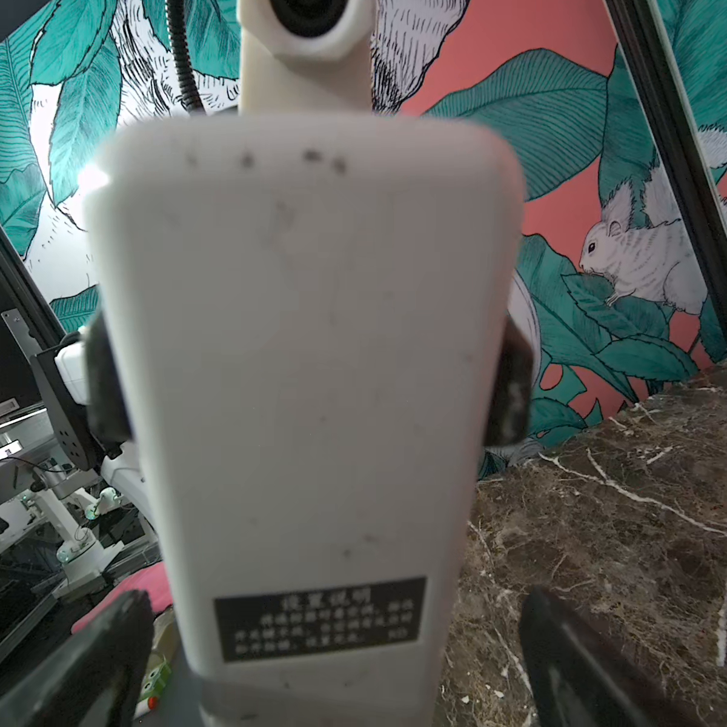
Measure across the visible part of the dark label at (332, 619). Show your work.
Physical size: about 3.7 cm
Opposite edges: (219, 631), (421, 610)
Size in the image = sqrt((421 - 219)^2 + (631 - 610)^2) = 203 px
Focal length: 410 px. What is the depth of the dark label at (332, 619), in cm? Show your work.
Distance from the camera = focal length * physical size / size in the image = 410 * 3.7 / 203 = 7.5 cm
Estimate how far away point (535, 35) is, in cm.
60.4
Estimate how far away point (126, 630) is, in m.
0.082
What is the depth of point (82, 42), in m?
0.641
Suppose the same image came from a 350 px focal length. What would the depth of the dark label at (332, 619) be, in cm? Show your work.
Distance from the camera = focal length * physical size / size in the image = 350 * 3.7 / 203 = 6.4 cm
